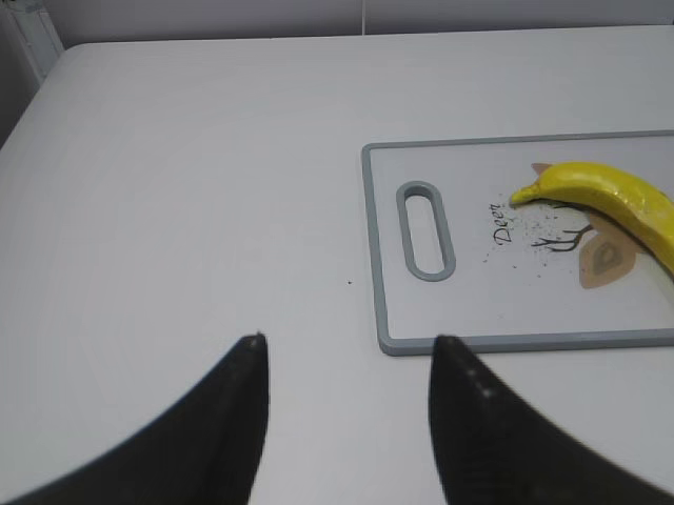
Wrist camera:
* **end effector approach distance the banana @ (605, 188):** 31.3 centimetres.
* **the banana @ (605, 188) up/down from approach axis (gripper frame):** Down 3.9 centimetres.
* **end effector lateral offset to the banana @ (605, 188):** Right 21.3 centimetres.
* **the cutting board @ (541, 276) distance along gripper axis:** 27.1 centimetres.
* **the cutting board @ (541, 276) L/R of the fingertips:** Right.
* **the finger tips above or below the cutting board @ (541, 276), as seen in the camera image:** Below.
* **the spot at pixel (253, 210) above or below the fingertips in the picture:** Above.
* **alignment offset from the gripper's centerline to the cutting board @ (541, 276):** Right 15.5 centimetres, down 9.8 centimetres.
